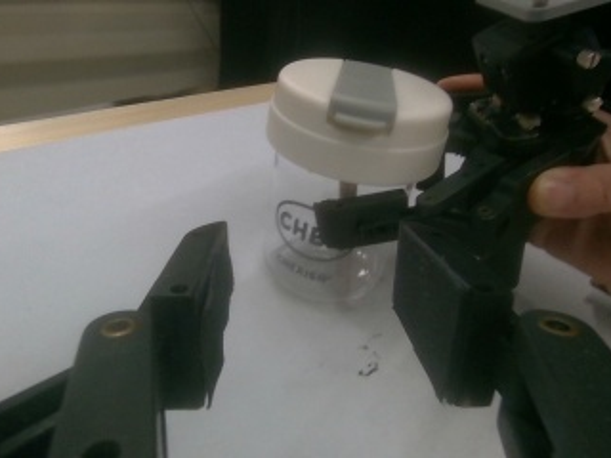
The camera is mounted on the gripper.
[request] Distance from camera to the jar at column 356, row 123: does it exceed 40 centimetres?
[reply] Nope
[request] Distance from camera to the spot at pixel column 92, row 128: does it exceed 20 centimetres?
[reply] Yep
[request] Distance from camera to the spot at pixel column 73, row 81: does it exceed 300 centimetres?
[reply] Nope
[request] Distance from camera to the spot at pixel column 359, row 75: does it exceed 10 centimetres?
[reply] Yep
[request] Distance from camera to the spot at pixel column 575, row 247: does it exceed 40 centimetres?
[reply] Nope
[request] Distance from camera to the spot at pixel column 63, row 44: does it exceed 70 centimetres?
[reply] Yep
